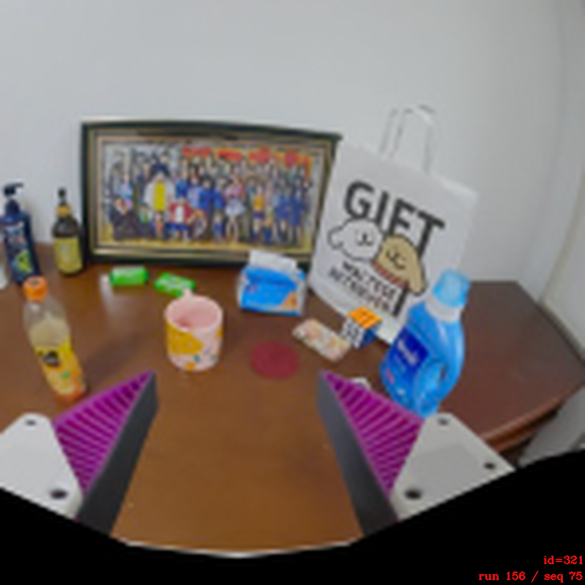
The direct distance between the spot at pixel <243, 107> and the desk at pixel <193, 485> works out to 78.3 centimetres.
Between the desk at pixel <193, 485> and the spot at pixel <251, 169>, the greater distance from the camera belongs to the spot at pixel <251, 169>.
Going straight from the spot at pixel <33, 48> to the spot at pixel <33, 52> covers 1.2 centimetres.
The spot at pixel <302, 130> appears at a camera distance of 72.4 centimetres.
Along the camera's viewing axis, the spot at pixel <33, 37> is 46.2 centimetres out.
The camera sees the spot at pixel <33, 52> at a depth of 48.9 centimetres.
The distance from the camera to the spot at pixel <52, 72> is 54.1 centimetres.
